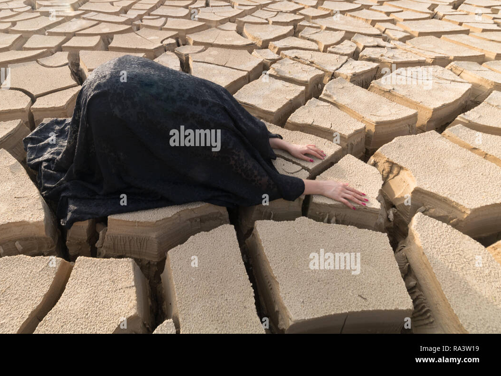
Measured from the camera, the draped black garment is 4.2 ft away.
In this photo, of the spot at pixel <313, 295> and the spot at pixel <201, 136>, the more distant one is the spot at pixel <201, 136>.
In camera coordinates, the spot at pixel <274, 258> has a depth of 3.6 ft.
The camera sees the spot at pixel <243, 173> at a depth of 4.2 ft.
